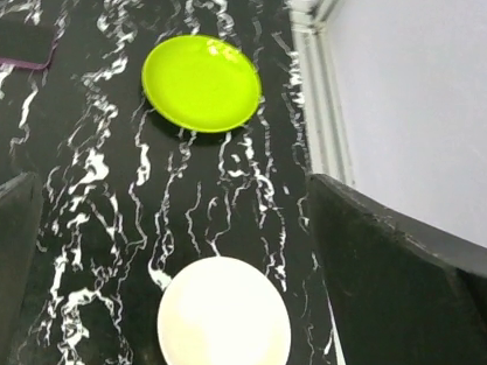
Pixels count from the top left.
- Any idea how wide the lime plate at (201,83) is?
- 0.151 m.
- How far off is the lime plate at (201,83) from whoever took this picture?
- 0.588 m.
